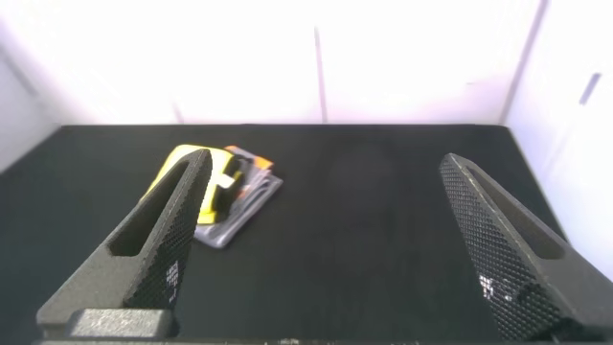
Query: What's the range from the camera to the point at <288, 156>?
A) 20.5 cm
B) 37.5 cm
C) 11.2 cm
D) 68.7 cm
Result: D)
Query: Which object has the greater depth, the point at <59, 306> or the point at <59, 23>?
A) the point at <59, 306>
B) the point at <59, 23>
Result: B)
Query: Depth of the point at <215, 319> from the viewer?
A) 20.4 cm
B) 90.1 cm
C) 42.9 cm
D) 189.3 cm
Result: C)
